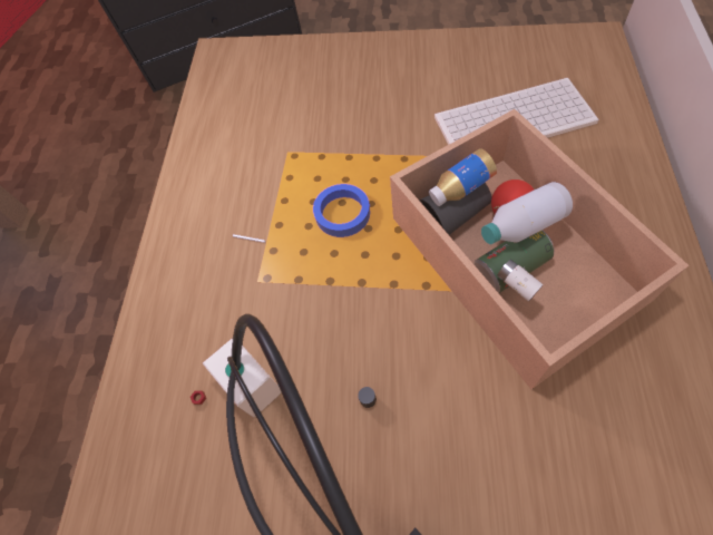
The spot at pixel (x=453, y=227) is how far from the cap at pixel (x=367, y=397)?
Straight-line distance, the cap at pixel (x=367, y=397) to the spot at pixel (x=453, y=227): 31.3cm.

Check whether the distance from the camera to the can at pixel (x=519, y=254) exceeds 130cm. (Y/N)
N.

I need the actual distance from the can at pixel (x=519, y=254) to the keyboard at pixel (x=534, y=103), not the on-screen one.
The distance separating the can at pixel (x=519, y=254) and the keyboard at pixel (x=534, y=103) is roughly 40.1cm.

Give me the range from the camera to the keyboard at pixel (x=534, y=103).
The range from the camera to the keyboard at pixel (x=534, y=103) is 97.1cm.

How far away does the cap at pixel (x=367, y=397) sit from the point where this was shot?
The cap at pixel (x=367, y=397) appears at a camera distance of 71.2cm.

